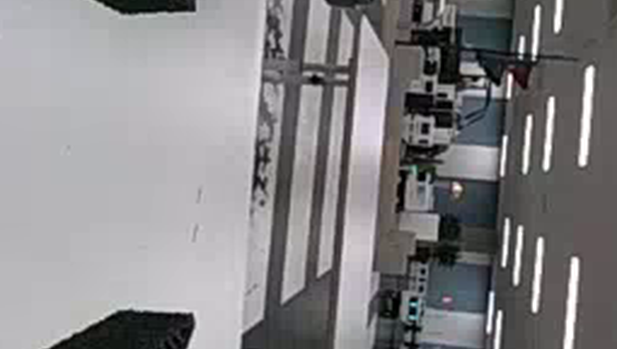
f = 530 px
<question>How far back from the lens is the spot at (59, 144)?
(1) 61.5cm (2) 19.6cm (3) 34.8cm</question>
<answer>(3)</answer>
<question>From the camera's point of view, which is nearer: the spot at (310, 214) or the spot at (148, 301)?
(1) the spot at (148, 301) (2) the spot at (310, 214)</question>
<answer>(1)</answer>
<question>Which has the lower depth value, the spot at (361, 144) or the spot at (146, 81)?
(1) the spot at (361, 144) (2) the spot at (146, 81)</question>
<answer>(2)</answer>
<question>So how far away from us is the spot at (584, 52) in this picture?
(1) 659.8cm (2) 349.2cm</question>
<answer>(1)</answer>
<question>What's the distance from my viewpoint to the spot at (73, 226)?
(1) 25.4cm (2) 36.8cm</question>
<answer>(2)</answer>
<question>How far apart, point to point, are the spot at (310, 214) and the spot at (59, 144)?
(1) 364.9cm (2) 651.4cm</question>
<answer>(1)</answer>
